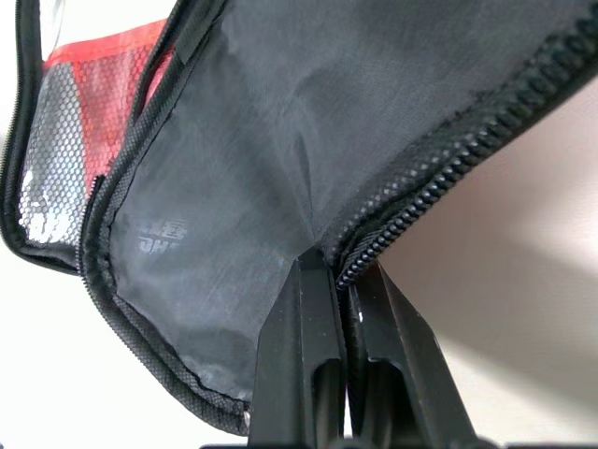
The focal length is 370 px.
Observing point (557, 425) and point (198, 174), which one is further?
point (198, 174)

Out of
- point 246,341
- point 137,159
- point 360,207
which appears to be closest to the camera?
point 360,207

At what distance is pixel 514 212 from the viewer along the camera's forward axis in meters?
0.090

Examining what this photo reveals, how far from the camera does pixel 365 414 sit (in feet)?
0.209

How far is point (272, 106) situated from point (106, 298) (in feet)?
0.343

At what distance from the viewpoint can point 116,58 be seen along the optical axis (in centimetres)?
16.7

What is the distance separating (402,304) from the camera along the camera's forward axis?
69mm

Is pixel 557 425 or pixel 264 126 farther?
pixel 264 126

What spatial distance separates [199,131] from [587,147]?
0.382 feet

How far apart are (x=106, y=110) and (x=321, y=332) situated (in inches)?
6.18

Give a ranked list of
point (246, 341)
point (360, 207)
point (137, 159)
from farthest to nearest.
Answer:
1. point (137, 159)
2. point (246, 341)
3. point (360, 207)

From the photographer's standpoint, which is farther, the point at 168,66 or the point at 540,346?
the point at 168,66

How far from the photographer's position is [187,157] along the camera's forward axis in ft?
0.454

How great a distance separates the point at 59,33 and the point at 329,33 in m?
0.168

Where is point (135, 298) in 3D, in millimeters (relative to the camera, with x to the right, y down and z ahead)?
(-63, 30, 145)

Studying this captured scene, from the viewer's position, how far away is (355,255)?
0.243 ft

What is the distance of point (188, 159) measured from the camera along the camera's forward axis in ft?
0.453

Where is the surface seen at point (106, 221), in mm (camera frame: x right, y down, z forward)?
(-83, -1, 162)

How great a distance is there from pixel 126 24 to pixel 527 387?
210 millimetres

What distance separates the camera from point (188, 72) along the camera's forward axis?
13.8 cm

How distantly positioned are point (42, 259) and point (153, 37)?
124 millimetres

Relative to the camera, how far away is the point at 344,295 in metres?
0.075

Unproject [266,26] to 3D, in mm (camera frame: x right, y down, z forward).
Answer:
(-9, -63, 117)
